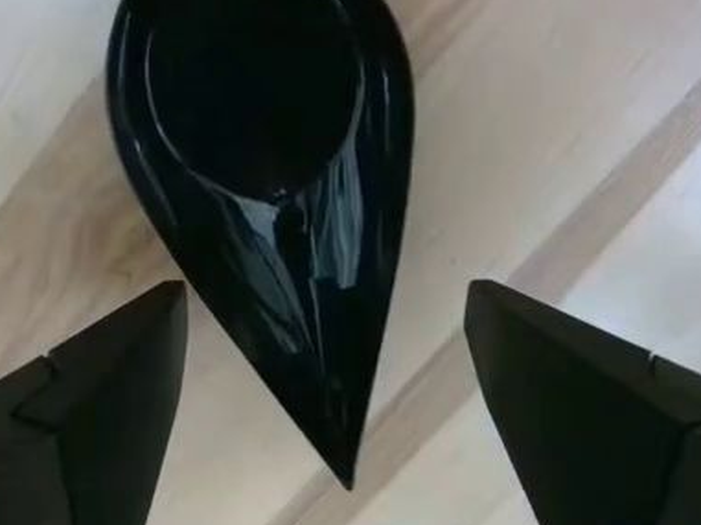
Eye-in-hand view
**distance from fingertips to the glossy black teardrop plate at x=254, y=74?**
4.5 cm

